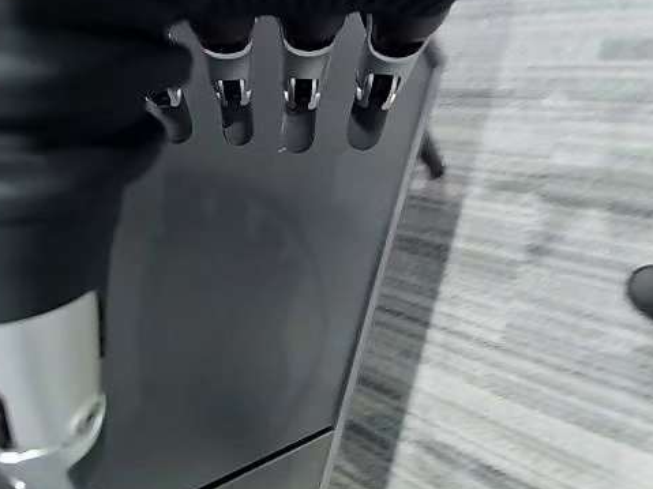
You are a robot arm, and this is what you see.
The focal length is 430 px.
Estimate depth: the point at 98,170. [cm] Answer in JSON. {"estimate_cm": 6.3}
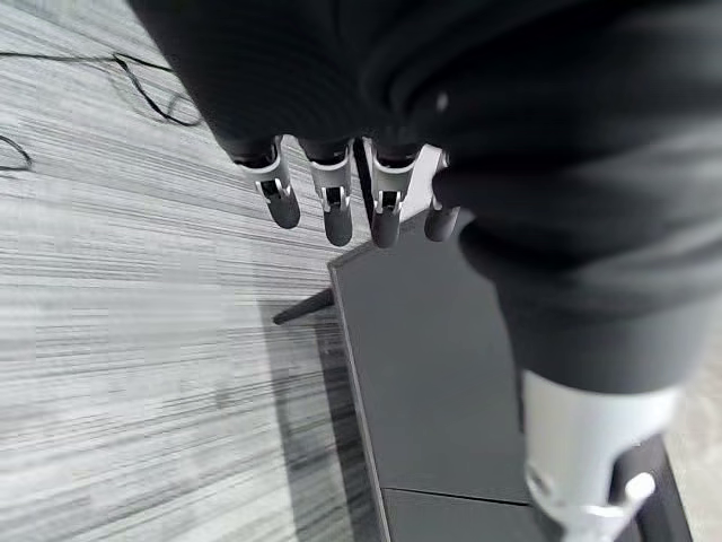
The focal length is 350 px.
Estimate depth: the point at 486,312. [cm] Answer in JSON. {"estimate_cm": 43.8}
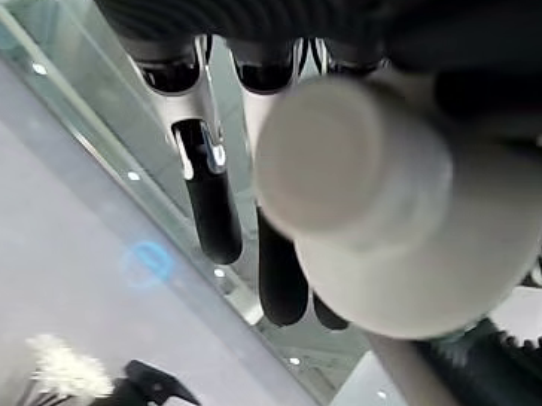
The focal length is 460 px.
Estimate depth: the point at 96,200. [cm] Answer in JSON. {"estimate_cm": 55.5}
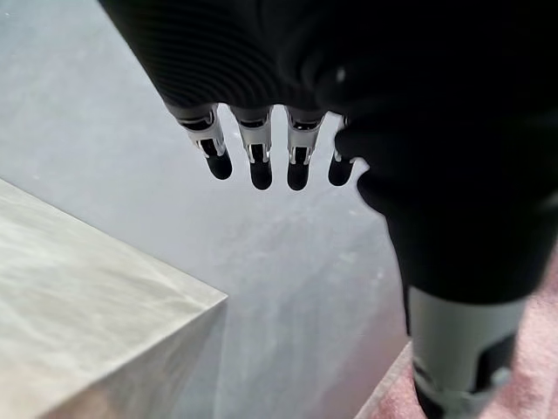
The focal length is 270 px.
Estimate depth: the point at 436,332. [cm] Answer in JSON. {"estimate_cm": 6.3}
